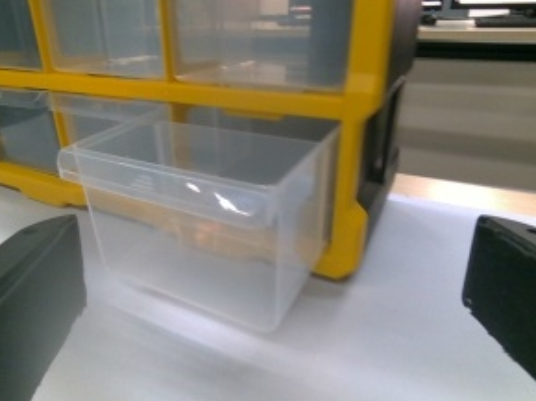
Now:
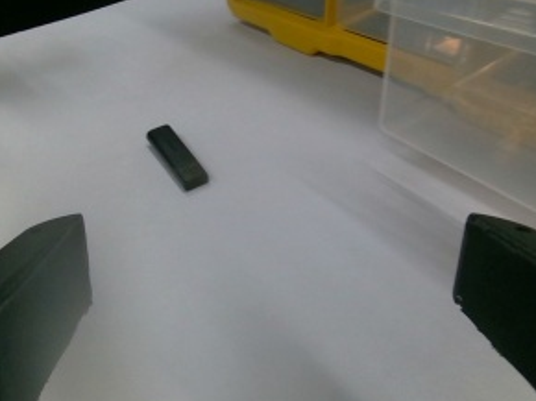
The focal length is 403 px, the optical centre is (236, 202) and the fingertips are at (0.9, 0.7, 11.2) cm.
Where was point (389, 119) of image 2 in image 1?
[111, 259]
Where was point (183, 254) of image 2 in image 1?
out of view
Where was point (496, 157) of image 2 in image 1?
[202, 274]
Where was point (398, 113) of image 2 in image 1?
[121, 253]
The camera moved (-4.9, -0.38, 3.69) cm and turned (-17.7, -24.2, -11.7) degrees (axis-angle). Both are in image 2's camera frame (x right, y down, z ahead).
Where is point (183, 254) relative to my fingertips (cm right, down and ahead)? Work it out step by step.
In image 1: out of view, so can't triangulate
Depth ≈ 20.1 cm
Right of the camera = (x − centre x) × depth ÷ focal length = (183 − 236) × 20.1 ÷ 403 = -2.6 cm
Down from the camera = (y − centre y) × depth ÷ focal length = (254 − 202) × 20.1 ÷ 403 = 2.6 cm
From the fingertips = (right, down, depth) − fingertips = (-2.6, 2.6, 20.1) − (0.9, 0.7, 11.2) = (-3.5, 1.9, 8.9) cm
Would closing now pinch that exact spot? no
